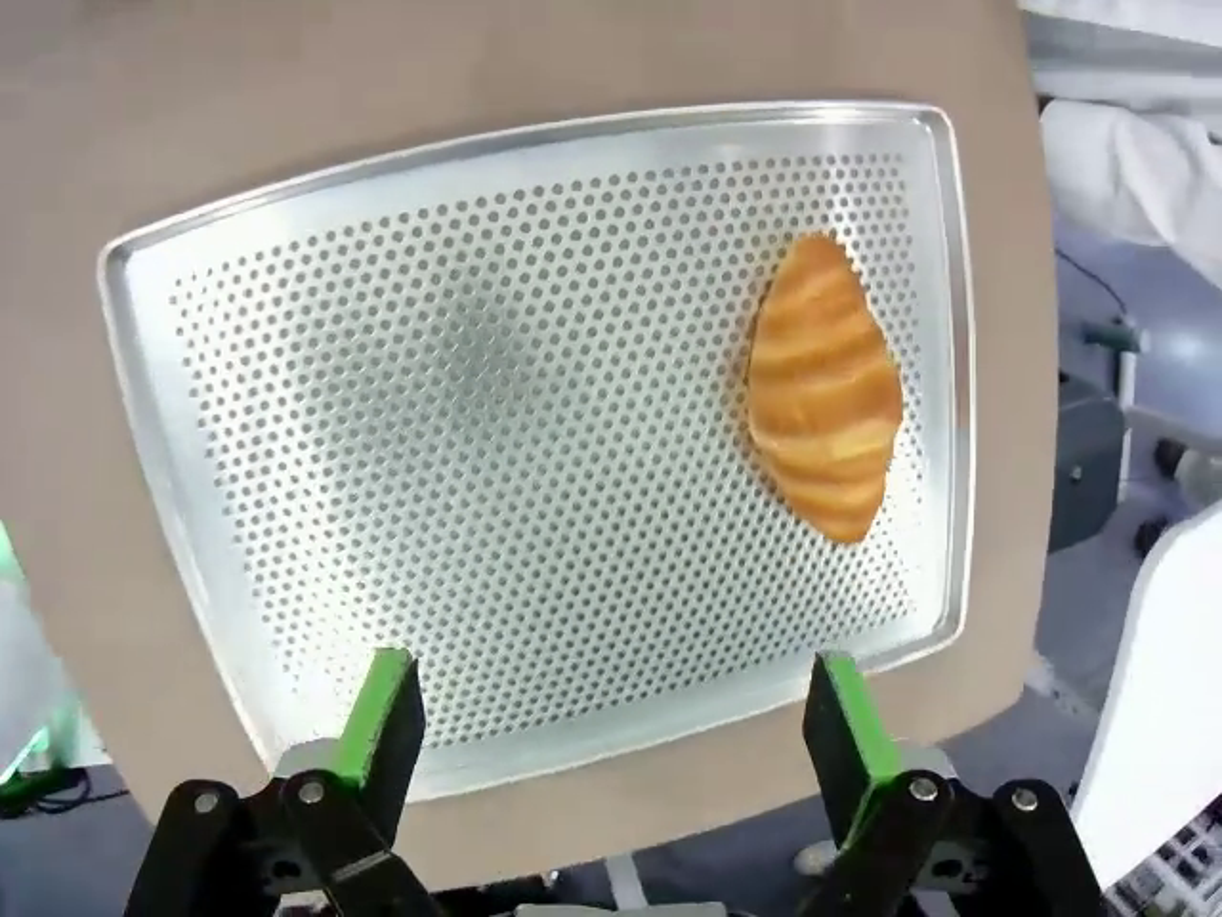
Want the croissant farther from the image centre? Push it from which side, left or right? left
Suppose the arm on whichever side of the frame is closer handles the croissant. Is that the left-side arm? no
